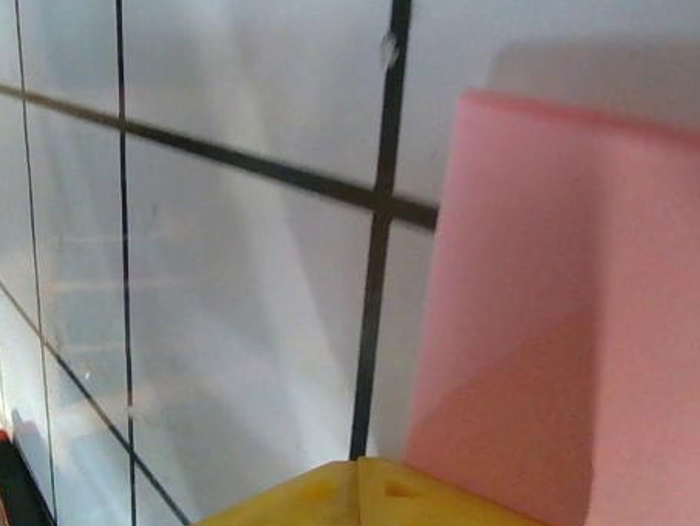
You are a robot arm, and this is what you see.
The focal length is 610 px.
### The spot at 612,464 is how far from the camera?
2.6 inches

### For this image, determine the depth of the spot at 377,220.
3.5 inches

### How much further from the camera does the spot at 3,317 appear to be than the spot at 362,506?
9.7 inches

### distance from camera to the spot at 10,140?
10.1 inches

